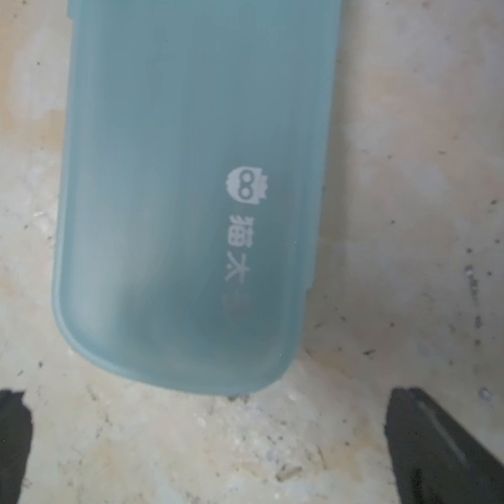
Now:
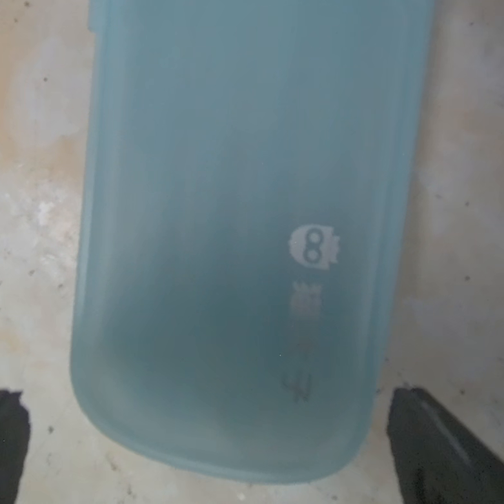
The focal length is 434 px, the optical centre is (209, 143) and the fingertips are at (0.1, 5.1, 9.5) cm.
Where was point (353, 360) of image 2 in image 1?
[282, 284]
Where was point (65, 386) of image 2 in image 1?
[52, 326]
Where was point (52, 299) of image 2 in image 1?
[42, 249]
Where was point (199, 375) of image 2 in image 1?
[161, 308]
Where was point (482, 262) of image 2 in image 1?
[405, 208]
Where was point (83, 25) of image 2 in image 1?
[68, 17]
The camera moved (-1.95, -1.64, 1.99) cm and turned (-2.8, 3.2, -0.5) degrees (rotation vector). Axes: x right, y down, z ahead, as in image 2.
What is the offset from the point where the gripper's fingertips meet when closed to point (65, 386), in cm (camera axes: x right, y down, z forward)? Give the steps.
In image 1: (52, 326)
Lens distortion: small
Without the rotation = (52, 326) rotated by (2.8, -3.2, 0.5) degrees = (26, 304)
Parallax in y = 304 - 386 = -82 px
Pixels from centre = 304 - 143 = 161 px
Depth = (focal length · move down - pixels from centre · move ahead) / parallax = (434 · (-1.64) - 161 · 1.99) / (-82) = (-711.76 - 320.39) / (-82) = -1032.15 / (-82) = 12.6 cm
Right of the camera ≈ -4.2 cm
Down from the camera ≈ 6.6 cm
Offset = (right, down, depth) - fingertips = (-4.2, 6.6, 12.6) - (0.1, 5.1, 9.5) = (-4.3, 1.5, 3.1) cm
Between the fingers? no
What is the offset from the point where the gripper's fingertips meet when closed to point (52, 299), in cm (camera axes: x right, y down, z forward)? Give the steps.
In image 1: (42, 249)
Lens distortion: small
Without the rotation = (42, 249) rotated by (2.8, -3.2, 0.5) degrees = (15, 227)
Parallax in y = 227 - 299 = -72 px
Pixels from centre = 227 - 143 = 84 px
Depth = (focal length · move down - pixels from centre · move ahead) / parallax = (434 · (-1.64) - 84 · 1.99) / (-72) = (-711.76 - 167.16) / (-72) = -878.92 / (-72) = 12.2 cm
Right of the camera ≈ -4.4 cm
Down from the camera ≈ 4.1 cm
Offset = (right, down, depth) - fingertips = (-4.4, 4.1, 12.2) - (0.1, 5.1, 9.5) = (-4.5, -1.0, 2.7) cm
Between the fingers? no
